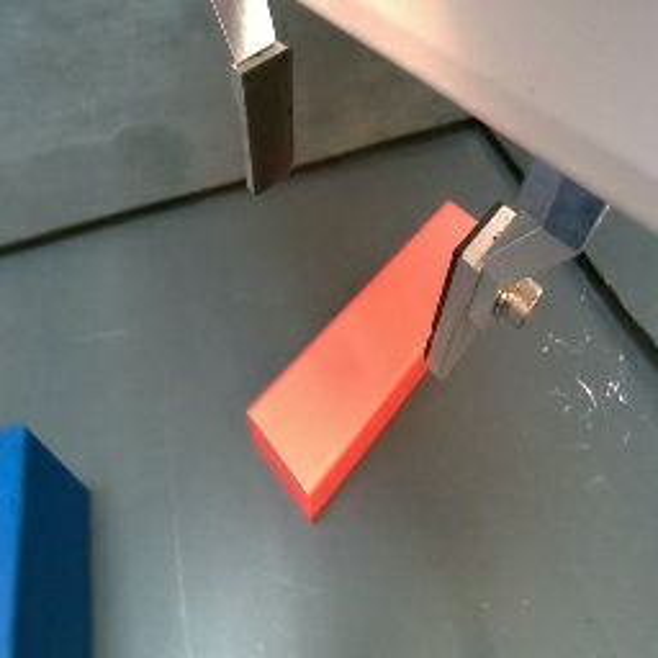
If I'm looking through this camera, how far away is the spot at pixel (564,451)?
7.6 inches
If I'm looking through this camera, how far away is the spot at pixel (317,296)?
9.3 inches
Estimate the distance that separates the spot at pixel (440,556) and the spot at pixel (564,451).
3.0 inches
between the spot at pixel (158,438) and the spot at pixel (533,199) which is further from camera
The spot at pixel (158,438)
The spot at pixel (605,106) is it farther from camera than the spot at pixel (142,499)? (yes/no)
No
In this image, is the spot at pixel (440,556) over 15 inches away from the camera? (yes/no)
No
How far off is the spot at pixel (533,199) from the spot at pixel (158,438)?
6.9 inches
